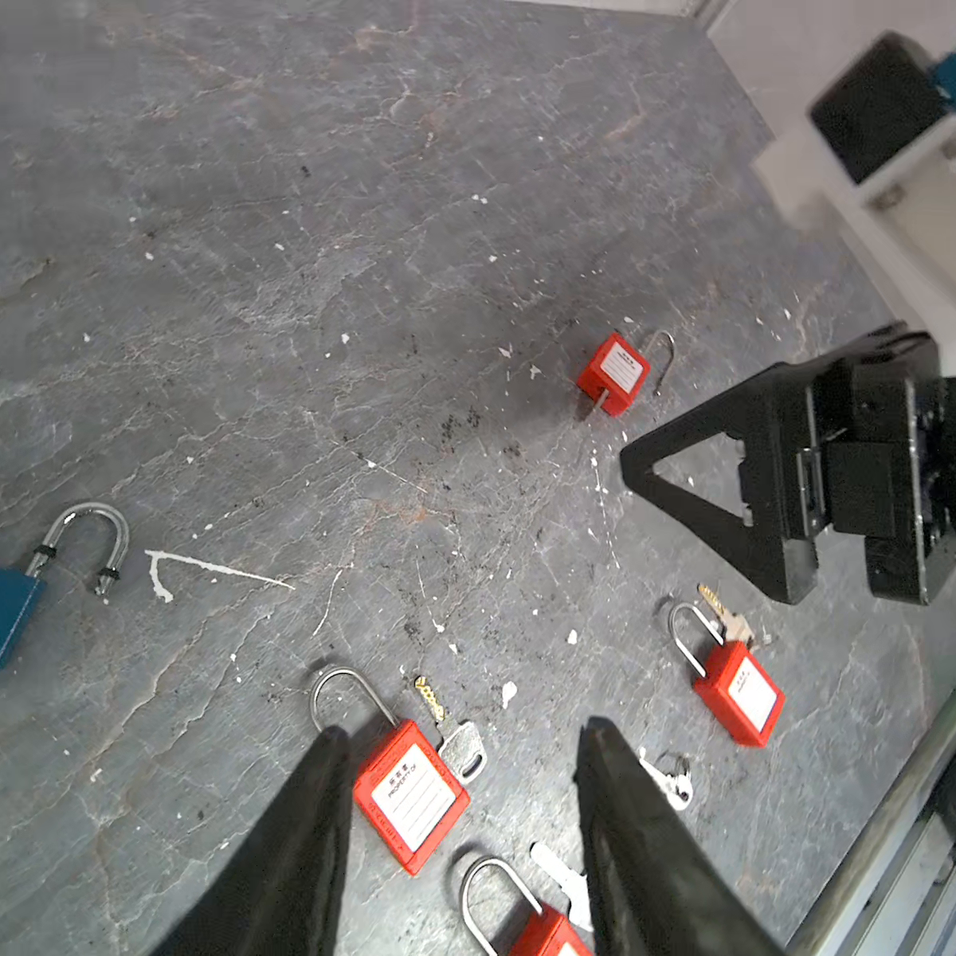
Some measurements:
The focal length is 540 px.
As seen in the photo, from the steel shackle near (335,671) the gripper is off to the right.
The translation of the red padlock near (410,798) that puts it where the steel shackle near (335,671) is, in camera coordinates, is 37mm to the left, 49mm up and 13mm forward.
